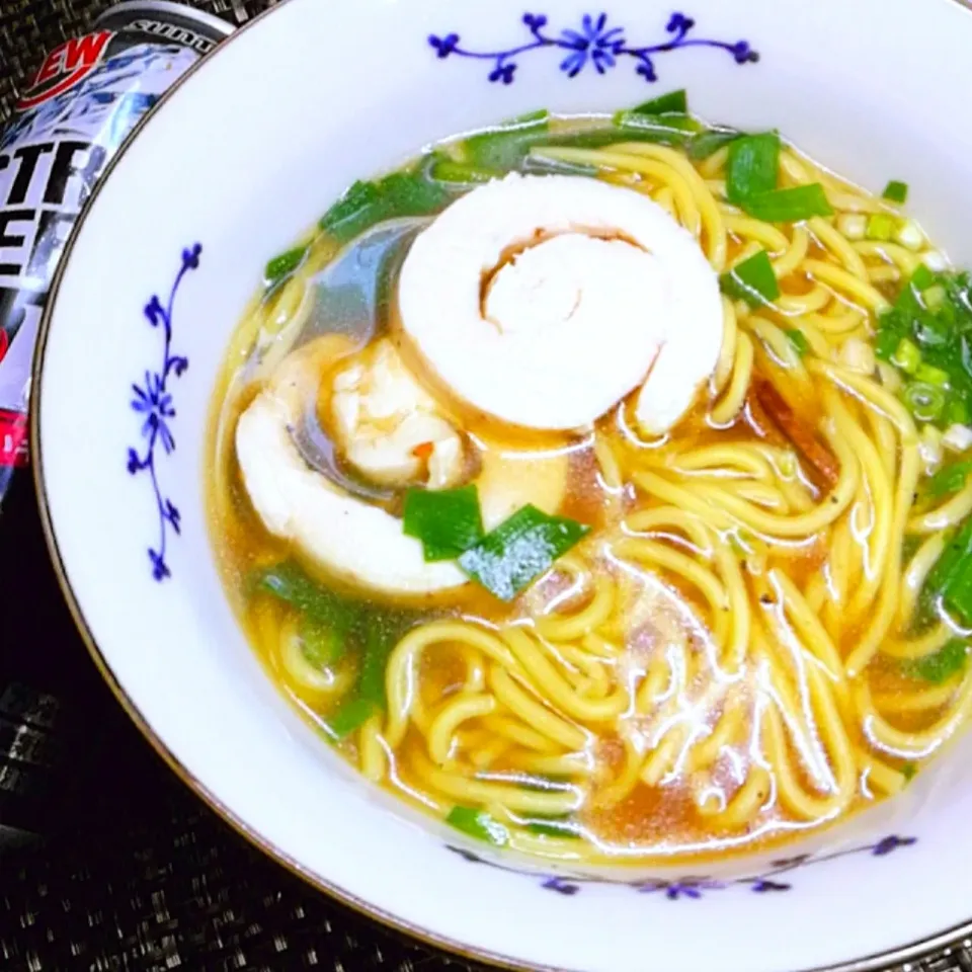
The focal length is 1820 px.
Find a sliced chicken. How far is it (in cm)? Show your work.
Pixel: (348, 515)
Opposite edges: (236, 436), (552, 512)
Size in the image = sqrt((552 - 236)^2 + (512 - 436)^2) = 325 px
Physical size ≈ 6.0 cm
Distance from the camera = focal length * physical size / size in the image = 1820 * 6.0 / 325 = 33.6 cm
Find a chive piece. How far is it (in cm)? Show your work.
Pixel: (520, 551)
Opposite edges: (470, 576), (575, 520)
Size in the image = sqrt((575 - 470)^2 + (576 - 520)^2) = 119 px
Physical size ≈ 2.2 cm
Distance from the camera = focal length * physical size / size in the image = 1820 * 2.2 / 119 = 33.6 cm
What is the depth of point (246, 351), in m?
0.347
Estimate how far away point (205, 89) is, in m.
0.317
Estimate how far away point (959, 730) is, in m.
0.331
